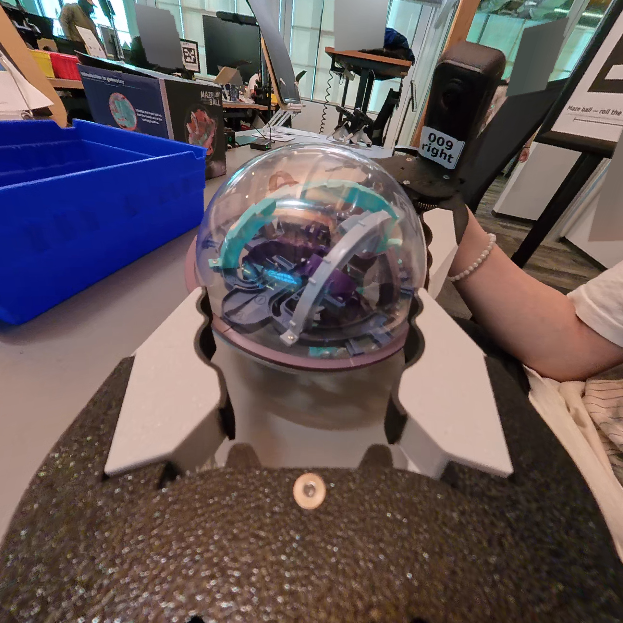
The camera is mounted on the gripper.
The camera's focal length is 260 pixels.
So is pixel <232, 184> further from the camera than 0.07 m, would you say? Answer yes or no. yes
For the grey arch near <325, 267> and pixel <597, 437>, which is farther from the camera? pixel <597, 437>
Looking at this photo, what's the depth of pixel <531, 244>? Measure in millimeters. 645 mm
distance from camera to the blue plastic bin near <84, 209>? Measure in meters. 0.226 m
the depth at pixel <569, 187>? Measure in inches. 21.8 in
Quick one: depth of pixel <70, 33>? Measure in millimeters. 3624 mm
